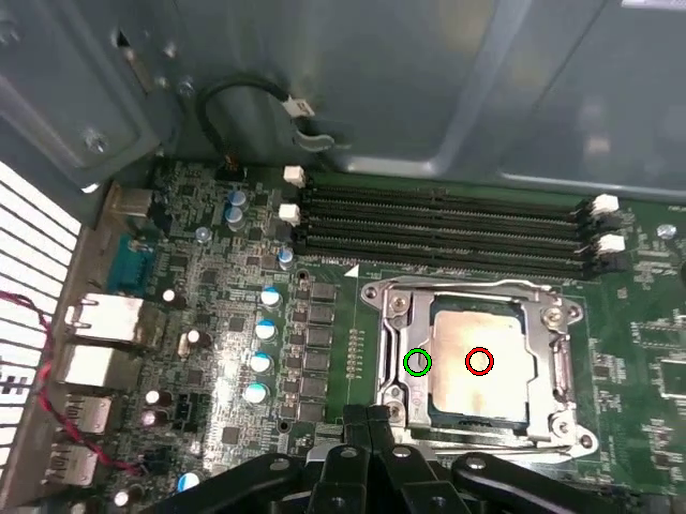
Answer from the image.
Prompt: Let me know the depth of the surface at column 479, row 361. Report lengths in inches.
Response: Around 7.0 inches.

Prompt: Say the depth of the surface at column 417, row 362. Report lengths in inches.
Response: It's about 7.1 inches away.

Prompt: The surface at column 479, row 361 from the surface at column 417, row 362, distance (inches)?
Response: About 1.0 inches, straight-line.

